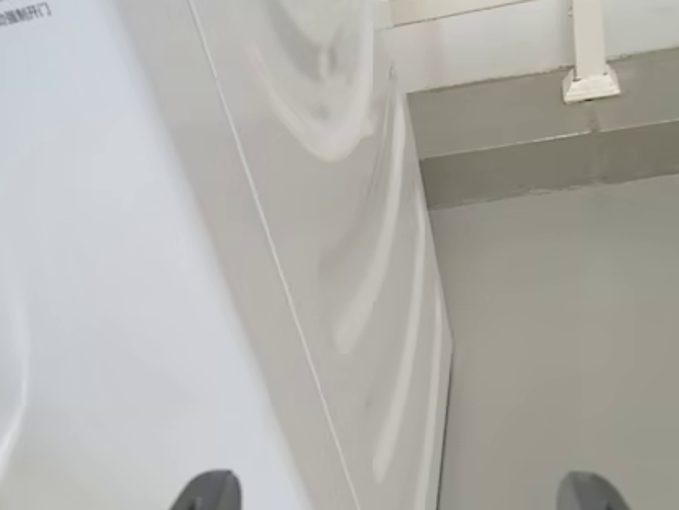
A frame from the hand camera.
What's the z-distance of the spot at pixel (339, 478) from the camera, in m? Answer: 0.380 m
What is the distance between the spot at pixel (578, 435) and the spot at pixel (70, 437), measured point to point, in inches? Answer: 17.7 in
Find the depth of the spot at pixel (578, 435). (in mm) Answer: 648 mm
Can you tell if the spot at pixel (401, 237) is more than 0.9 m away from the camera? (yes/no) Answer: No
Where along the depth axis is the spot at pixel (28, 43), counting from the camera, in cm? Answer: 24.6 cm
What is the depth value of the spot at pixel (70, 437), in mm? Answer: 334 mm
